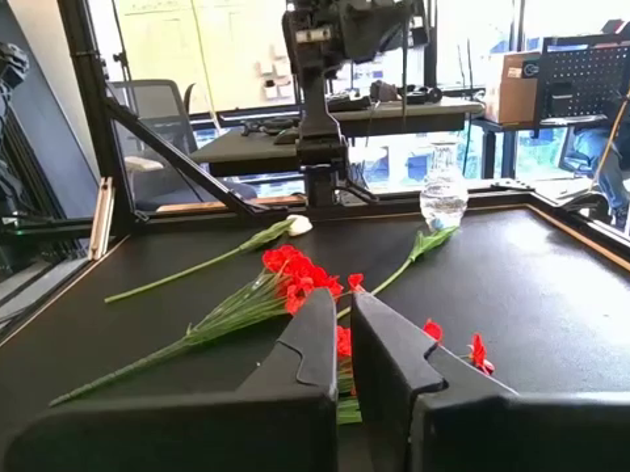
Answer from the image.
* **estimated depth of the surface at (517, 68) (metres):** 2.20
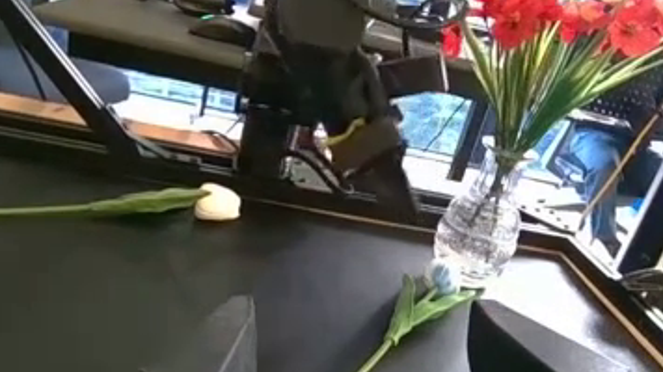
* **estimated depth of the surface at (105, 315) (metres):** 0.39
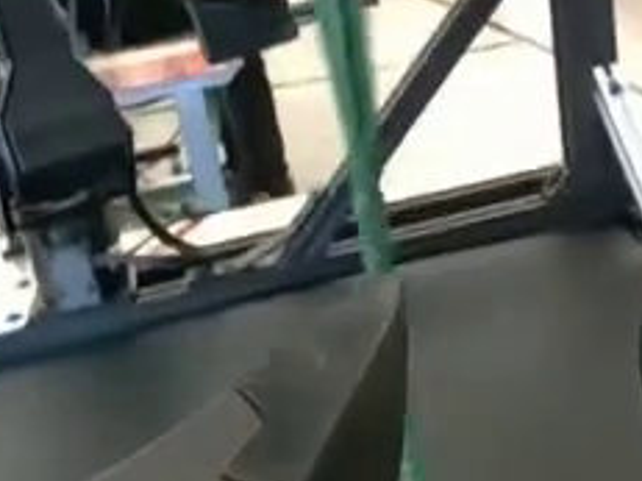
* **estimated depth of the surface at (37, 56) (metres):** 0.54
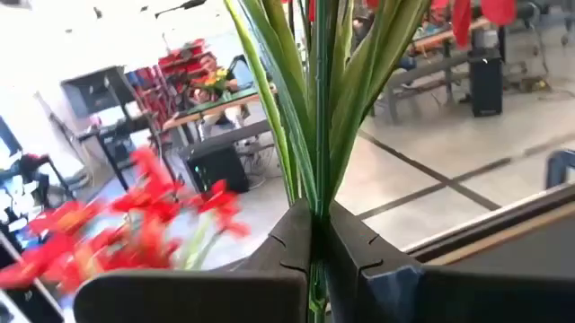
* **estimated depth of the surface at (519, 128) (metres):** 2.54
